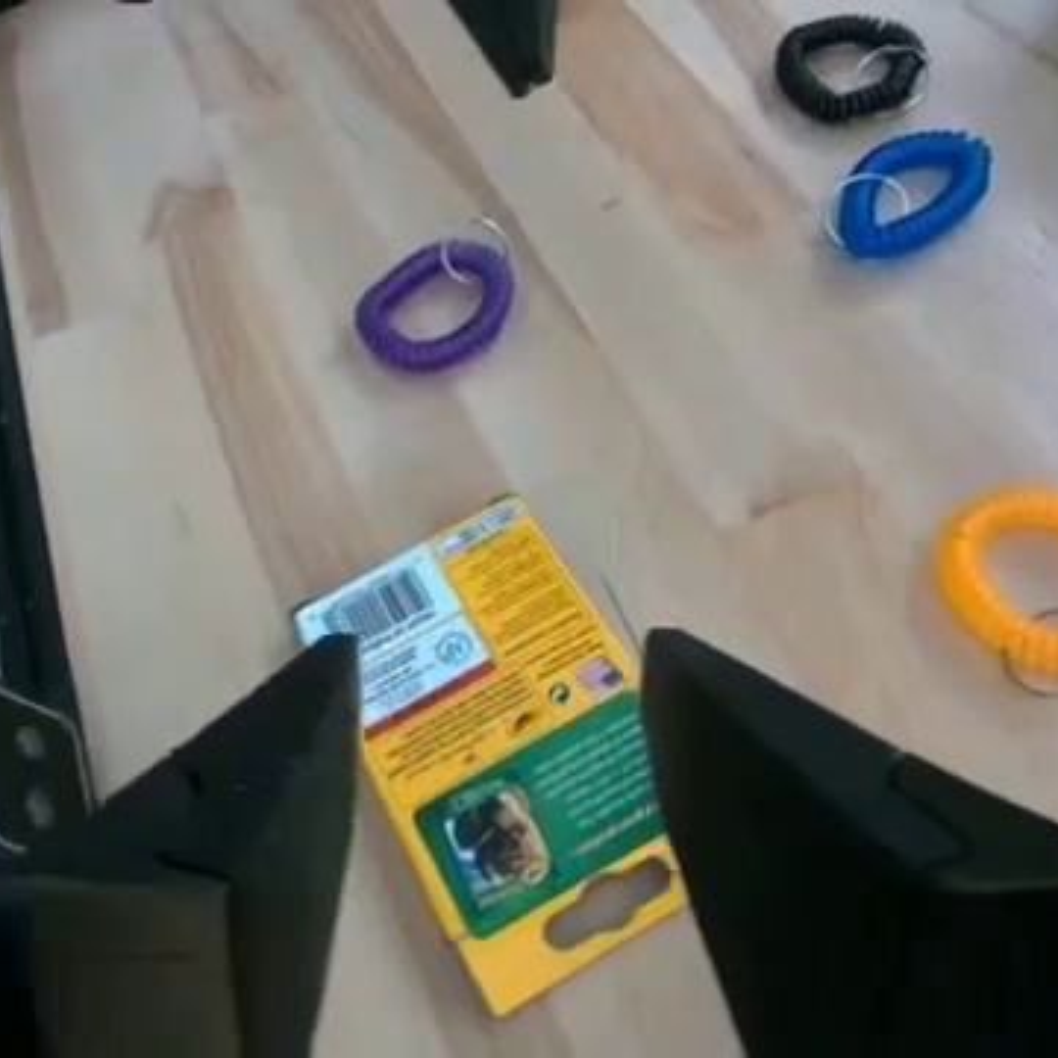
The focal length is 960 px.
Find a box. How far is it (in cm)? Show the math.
Location: (504, 733)
Edge pixels: (415, 550), (614, 947)
Apparent size = sqrt((614 - 415)^2 + (947 - 550)^2) = 444 px
Real size ≈ 11.2 cm
Distance = focal length * real size / apparent size = 960 * 11.2 / 444 = 24.2 cm
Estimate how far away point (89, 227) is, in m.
0.385
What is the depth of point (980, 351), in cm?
27.6
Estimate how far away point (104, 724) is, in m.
0.274
